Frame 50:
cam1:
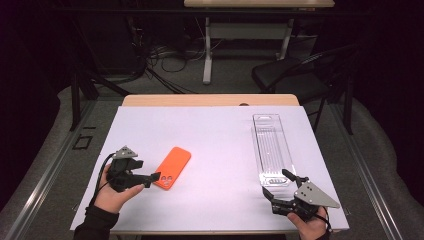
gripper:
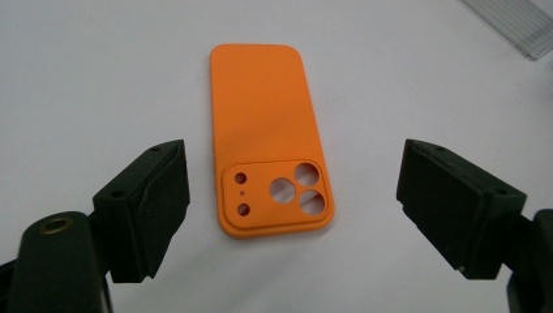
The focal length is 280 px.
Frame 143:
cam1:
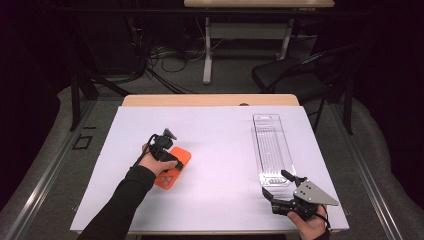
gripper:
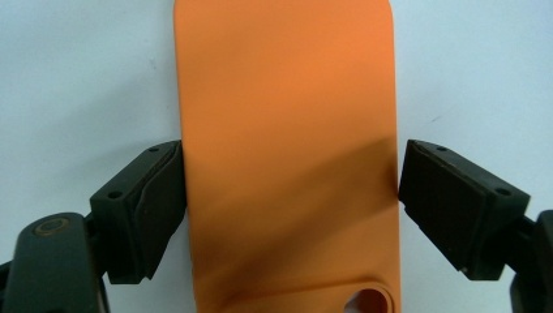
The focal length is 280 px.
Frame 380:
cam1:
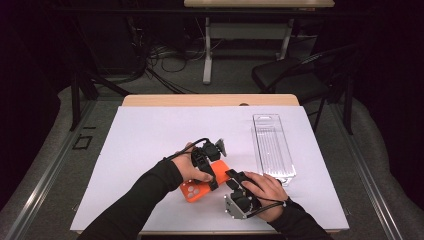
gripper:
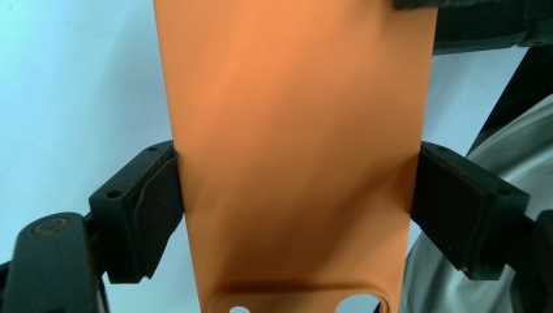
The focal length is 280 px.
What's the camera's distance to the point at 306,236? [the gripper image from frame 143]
about 0.089 meters
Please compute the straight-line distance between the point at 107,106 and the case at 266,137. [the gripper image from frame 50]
about 0.116 meters
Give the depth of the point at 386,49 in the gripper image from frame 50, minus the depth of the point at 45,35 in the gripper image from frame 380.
0.142 meters
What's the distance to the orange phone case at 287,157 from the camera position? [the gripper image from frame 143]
about 0.087 meters
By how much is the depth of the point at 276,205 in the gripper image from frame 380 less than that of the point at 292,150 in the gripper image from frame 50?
0.114 meters
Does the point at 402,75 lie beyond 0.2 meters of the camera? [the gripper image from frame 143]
no
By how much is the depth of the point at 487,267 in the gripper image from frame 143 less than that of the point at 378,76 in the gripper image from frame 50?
0.188 meters
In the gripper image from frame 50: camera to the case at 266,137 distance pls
about 0.199 meters
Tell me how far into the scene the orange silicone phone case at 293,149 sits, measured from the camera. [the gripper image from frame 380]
about 0.079 meters
